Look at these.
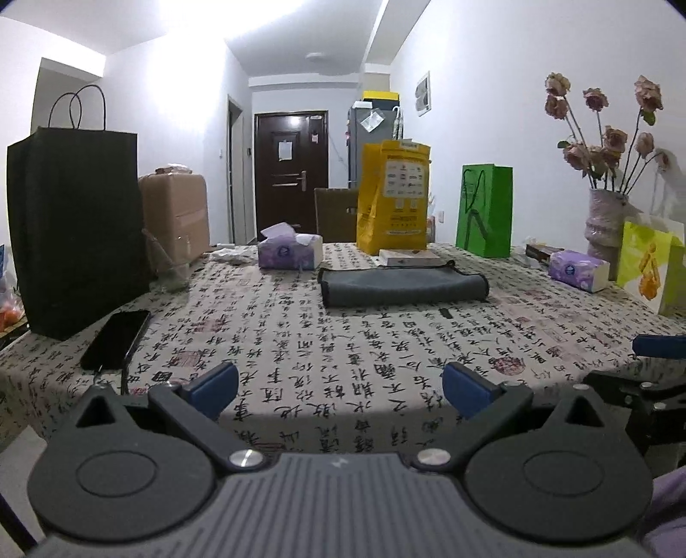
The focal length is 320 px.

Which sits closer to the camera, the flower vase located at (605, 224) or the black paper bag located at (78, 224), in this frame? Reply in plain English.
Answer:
The black paper bag, by the look of it.
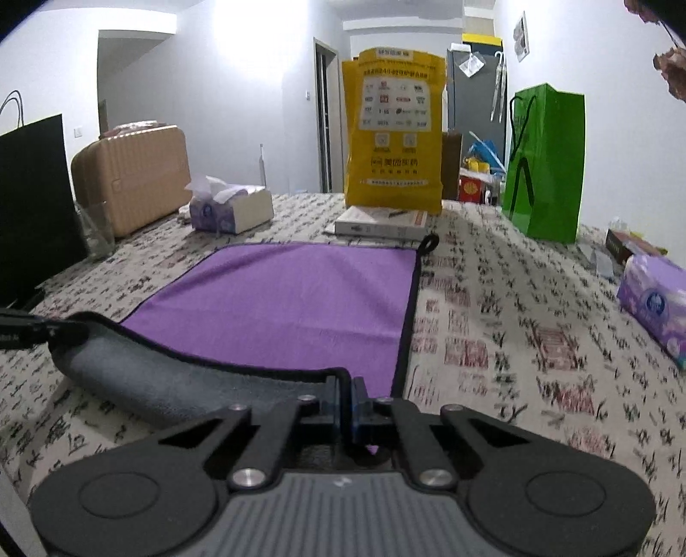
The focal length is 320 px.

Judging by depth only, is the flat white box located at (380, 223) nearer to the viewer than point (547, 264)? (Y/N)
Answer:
N.
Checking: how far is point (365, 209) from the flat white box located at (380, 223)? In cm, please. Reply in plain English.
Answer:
roughly 7.2 centimeters
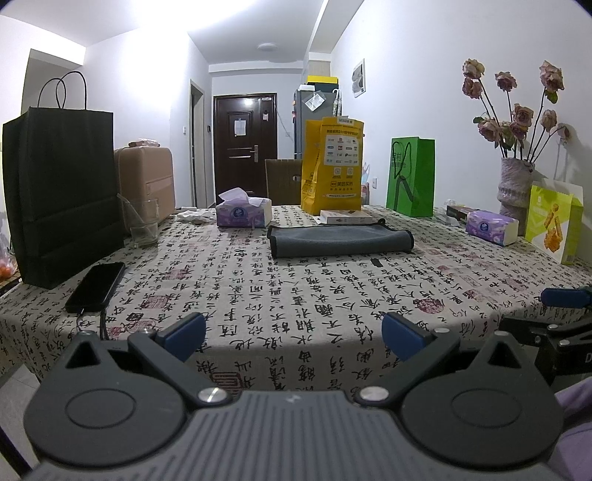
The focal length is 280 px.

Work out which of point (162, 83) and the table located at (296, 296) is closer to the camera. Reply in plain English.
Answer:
That's the table located at (296, 296).
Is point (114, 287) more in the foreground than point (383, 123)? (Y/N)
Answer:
Y.
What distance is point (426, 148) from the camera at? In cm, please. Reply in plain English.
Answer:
The camera is 78.8 centimeters from point (426, 148).
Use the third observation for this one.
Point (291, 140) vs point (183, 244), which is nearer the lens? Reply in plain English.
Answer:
It looks like point (183, 244) is nearer.
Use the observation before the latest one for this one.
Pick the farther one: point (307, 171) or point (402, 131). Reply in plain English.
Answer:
The more distant is point (307, 171).
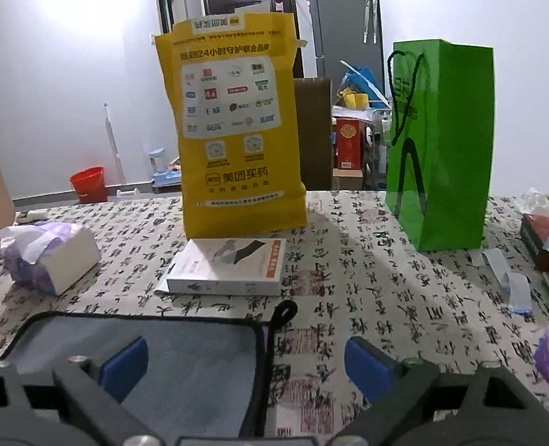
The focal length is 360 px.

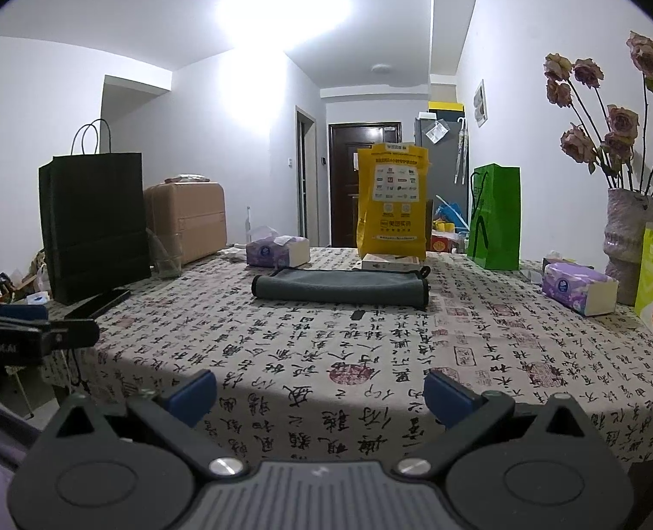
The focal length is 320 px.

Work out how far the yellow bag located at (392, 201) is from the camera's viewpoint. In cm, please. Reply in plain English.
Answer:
It's about 77.7 centimeters away.
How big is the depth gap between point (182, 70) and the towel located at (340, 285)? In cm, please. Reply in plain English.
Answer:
By about 255.4 centimeters.
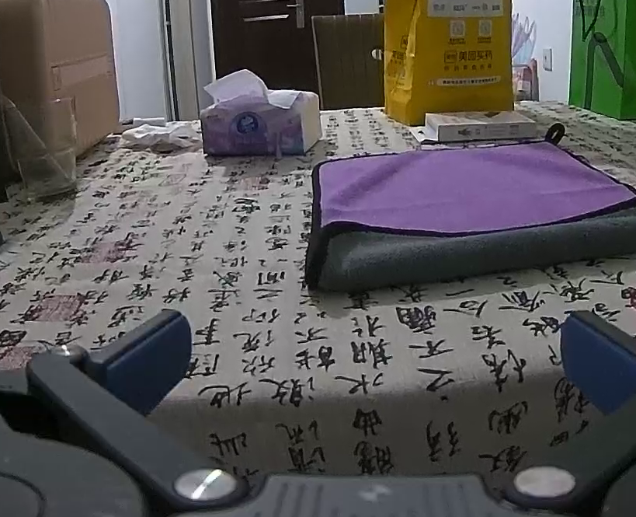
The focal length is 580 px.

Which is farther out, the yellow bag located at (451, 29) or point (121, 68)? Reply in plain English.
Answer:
I think point (121, 68).
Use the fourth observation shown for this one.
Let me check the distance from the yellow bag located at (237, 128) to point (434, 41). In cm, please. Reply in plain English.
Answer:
Roughly 25.7 centimeters.
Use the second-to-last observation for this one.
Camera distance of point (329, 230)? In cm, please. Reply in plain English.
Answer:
I'd say 520.1 centimeters.
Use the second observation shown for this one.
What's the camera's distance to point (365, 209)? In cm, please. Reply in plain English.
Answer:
Approximately 50.1 centimeters.
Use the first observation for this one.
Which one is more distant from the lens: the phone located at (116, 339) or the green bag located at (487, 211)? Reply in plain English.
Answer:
My answer is the green bag.
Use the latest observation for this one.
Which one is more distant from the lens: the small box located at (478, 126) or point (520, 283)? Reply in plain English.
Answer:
My answer is the small box located at (478, 126).
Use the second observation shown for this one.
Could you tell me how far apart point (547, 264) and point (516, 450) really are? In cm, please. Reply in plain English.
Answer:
It comes to 39.5 centimeters.
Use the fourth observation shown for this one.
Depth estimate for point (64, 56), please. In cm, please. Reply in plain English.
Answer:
The camera is 234.1 centimeters from point (64, 56).
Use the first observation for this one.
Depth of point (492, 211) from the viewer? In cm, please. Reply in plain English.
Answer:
80.0 centimeters or so.
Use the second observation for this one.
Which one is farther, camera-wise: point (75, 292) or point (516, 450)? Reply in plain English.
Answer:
I think point (75, 292).
